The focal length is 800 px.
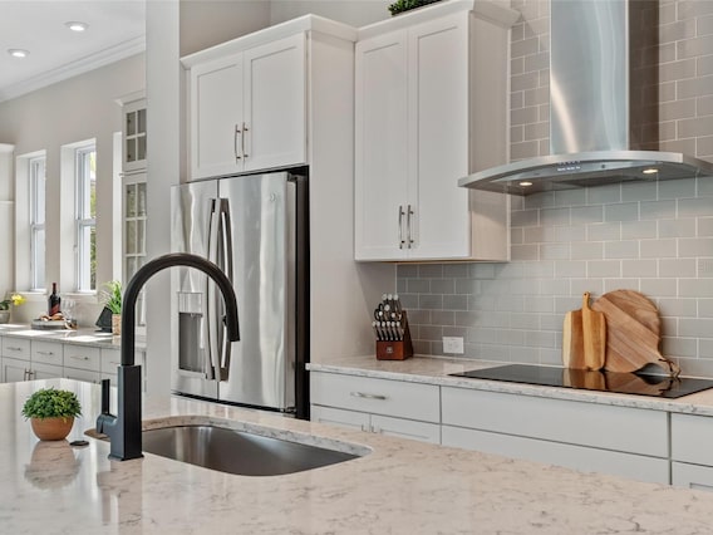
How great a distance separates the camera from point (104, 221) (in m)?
6.42

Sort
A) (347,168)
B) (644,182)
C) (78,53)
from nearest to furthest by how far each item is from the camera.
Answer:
(644,182) → (347,168) → (78,53)

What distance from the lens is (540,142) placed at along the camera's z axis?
11.5 ft

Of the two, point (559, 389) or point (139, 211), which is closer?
point (559, 389)

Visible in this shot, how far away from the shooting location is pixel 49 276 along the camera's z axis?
7156mm

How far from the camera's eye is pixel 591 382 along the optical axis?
2.87 metres

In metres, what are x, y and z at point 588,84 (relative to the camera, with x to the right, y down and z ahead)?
(0.88, -0.69, 3.06)

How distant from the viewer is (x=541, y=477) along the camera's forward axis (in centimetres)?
147

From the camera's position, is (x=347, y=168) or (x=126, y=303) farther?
(x=347, y=168)

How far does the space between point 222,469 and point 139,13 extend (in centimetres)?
442

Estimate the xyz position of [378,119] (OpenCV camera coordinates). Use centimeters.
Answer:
(10, -69, 375)

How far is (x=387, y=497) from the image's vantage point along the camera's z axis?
1.34 metres

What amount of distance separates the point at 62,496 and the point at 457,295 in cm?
268

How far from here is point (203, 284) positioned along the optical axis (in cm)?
389

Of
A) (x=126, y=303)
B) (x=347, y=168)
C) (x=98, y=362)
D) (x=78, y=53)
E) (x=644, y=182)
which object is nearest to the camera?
(x=126, y=303)

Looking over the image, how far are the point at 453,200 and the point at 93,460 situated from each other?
7.10 feet

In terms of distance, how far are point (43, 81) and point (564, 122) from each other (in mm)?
5675

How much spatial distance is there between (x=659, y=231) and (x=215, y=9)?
265 cm

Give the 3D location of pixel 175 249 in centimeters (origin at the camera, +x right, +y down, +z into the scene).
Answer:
(-93, -9, 411)

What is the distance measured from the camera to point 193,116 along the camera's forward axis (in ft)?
13.8

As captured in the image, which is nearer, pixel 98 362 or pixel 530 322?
pixel 530 322

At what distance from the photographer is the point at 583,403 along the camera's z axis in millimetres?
2659

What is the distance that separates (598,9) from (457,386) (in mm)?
1515
